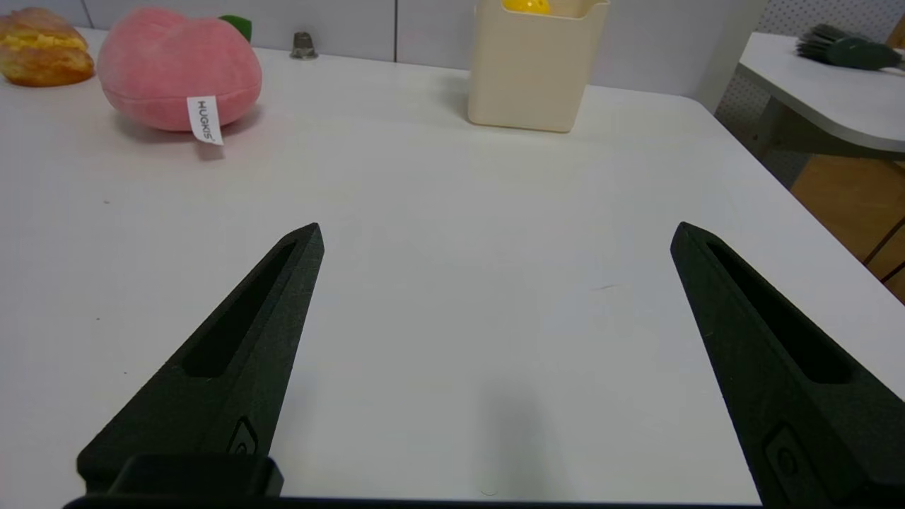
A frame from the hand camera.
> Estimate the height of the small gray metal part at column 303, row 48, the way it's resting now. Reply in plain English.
The small gray metal part at column 303, row 48 stands 25 millimetres high.
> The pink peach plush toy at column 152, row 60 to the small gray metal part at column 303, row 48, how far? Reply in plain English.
Taking depth into account, the pink peach plush toy at column 152, row 60 and the small gray metal part at column 303, row 48 are 265 millimetres apart.
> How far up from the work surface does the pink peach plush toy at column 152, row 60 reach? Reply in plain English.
The pink peach plush toy at column 152, row 60 stands 83 millimetres high.
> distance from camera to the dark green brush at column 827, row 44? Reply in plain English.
Seen from the camera, the dark green brush at column 827, row 44 lies at a depth of 840 millimetres.
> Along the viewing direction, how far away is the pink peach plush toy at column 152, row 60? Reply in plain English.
The scene depth at the pink peach plush toy at column 152, row 60 is 344 millimetres.
